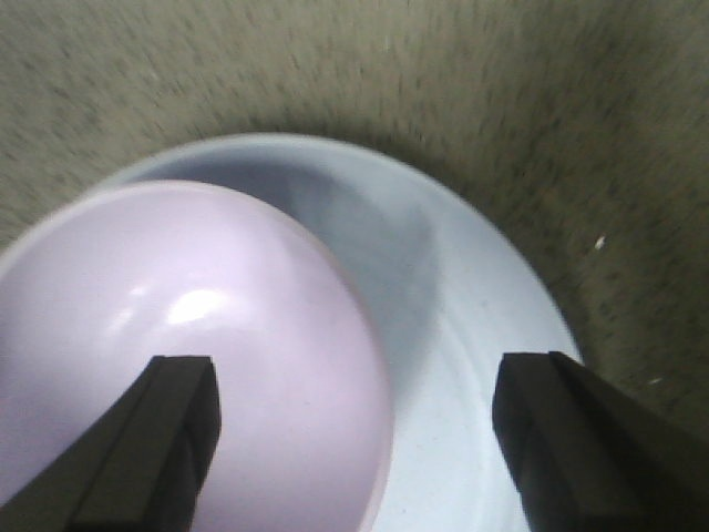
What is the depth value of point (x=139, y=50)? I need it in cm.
25.0 centimetres, roughly.
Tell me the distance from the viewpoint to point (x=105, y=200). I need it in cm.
About 17.6 centimetres from the camera.
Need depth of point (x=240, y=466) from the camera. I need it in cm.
Depth: 20.0 centimetres.
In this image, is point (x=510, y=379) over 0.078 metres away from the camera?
Yes
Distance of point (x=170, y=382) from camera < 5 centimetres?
No
